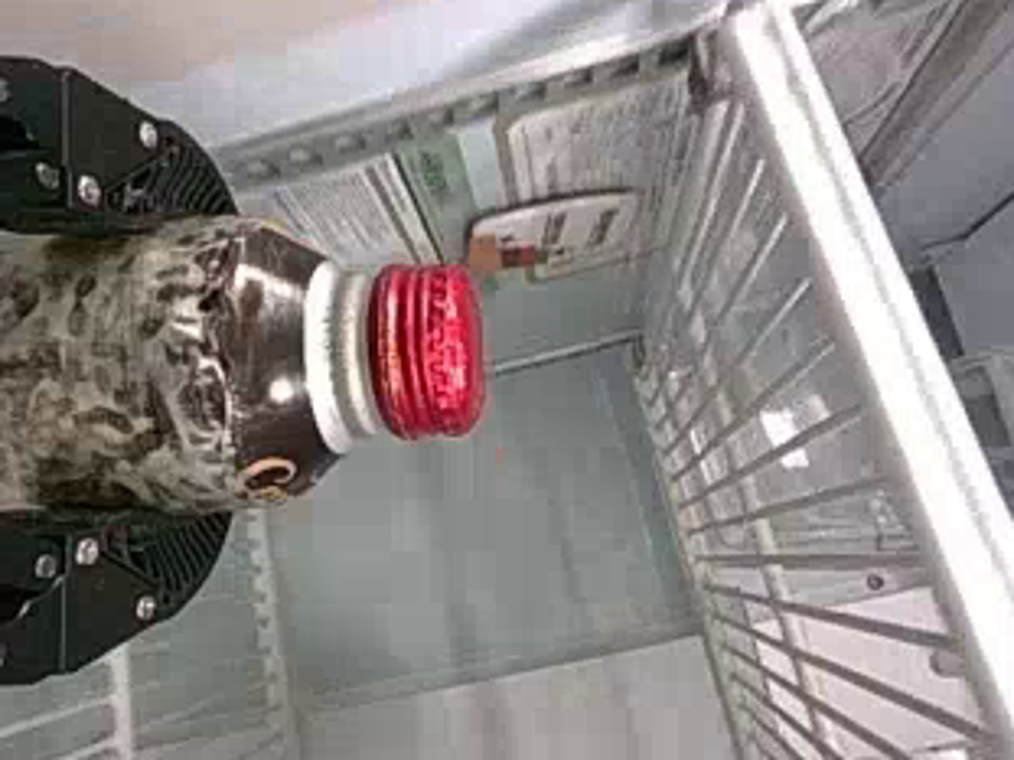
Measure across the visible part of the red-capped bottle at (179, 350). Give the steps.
True size ≈ 5.8 cm
Edges: (178, 223), (182, 510)
Apparent size = sqrt((182 - 178)^2 + (510 - 223)^2) = 287 px
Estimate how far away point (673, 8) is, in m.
0.192
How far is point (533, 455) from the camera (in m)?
0.489
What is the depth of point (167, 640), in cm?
35.1
